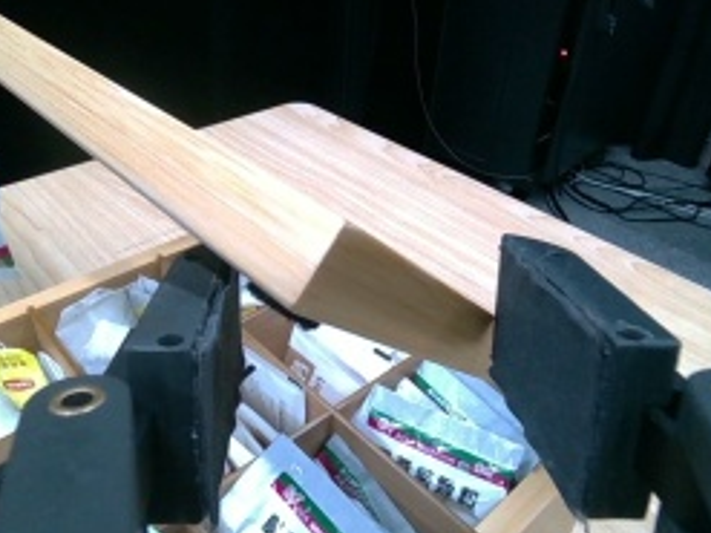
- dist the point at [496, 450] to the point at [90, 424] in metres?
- approximately 0.20 meters
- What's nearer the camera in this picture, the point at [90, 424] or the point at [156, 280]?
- the point at [90, 424]
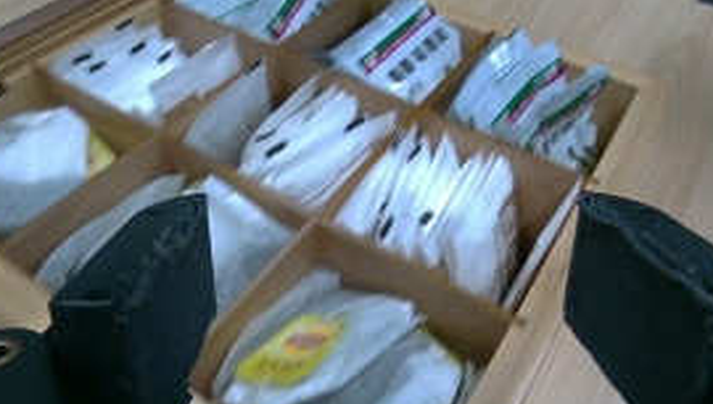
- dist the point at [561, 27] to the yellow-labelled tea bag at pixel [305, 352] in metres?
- approximately 0.35 meters
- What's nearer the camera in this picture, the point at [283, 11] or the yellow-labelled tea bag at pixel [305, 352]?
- the yellow-labelled tea bag at pixel [305, 352]
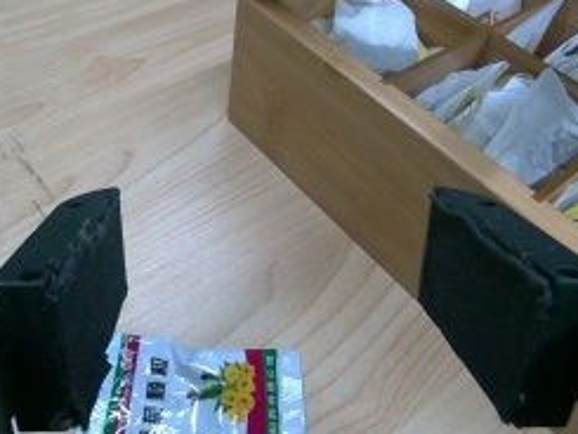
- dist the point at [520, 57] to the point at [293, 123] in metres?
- approximately 0.10 meters
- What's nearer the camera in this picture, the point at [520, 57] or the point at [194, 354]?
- the point at [194, 354]
